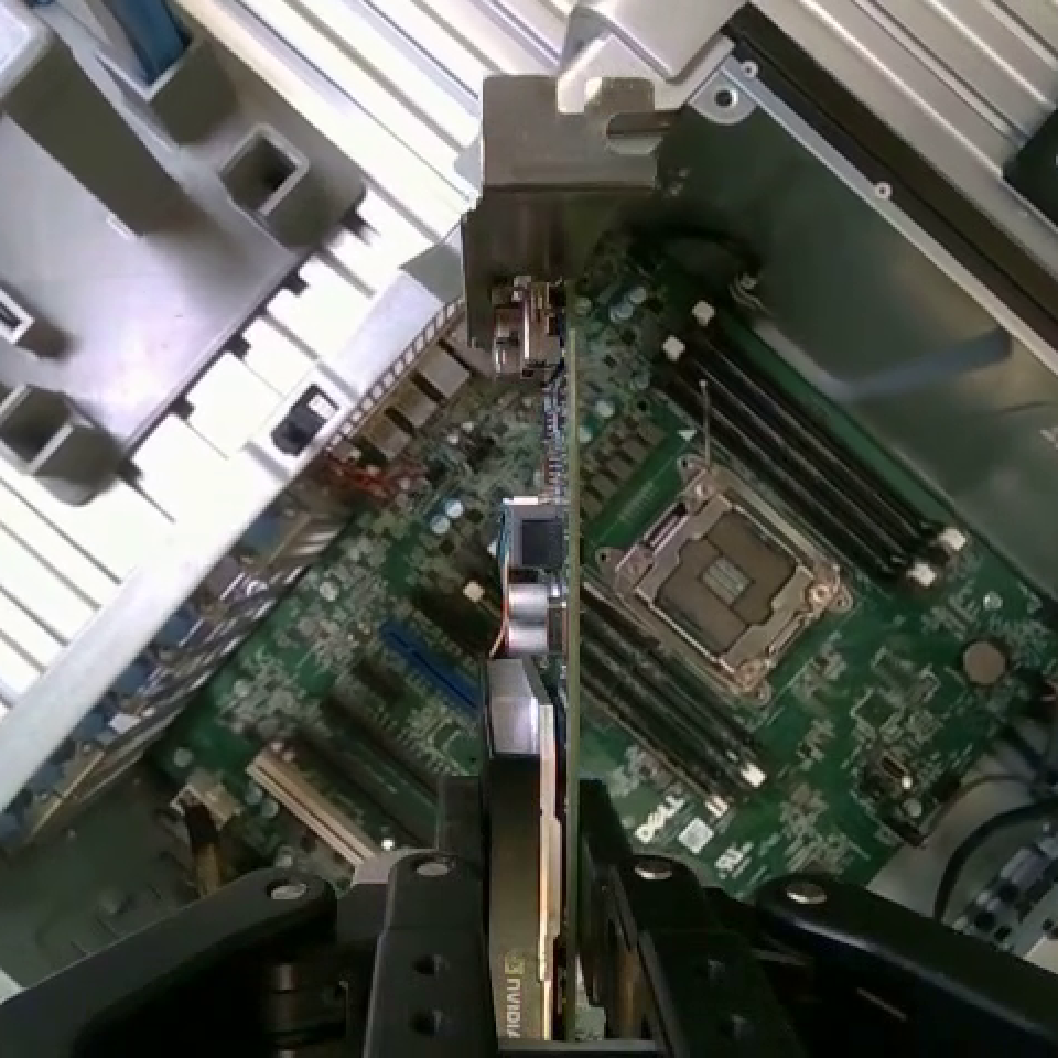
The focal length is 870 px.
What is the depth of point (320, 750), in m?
0.388
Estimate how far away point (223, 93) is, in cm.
39.5
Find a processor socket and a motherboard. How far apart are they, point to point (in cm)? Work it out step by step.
Processor socket: pixel (721, 578), depth ≈ 38.7 cm
Motherboard: pixel (810, 649), depth ≈ 39.0 cm
Offset across the image ≈ 5.2 cm
Depth offset = 39.0 - 38.7 = 0.3 cm
Straight-line distance = √(offset across the image² + depth offset²) = √(5.2² + 0.3²) = 5.2 cm
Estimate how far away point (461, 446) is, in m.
0.385
